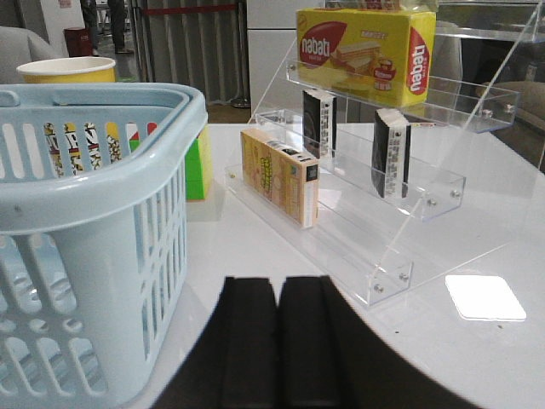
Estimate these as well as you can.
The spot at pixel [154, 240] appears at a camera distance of 11.1 inches.
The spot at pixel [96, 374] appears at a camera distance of 10.6 inches.
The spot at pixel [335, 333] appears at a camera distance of 3.4 inches.
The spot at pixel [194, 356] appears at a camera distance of 3.2 inches.
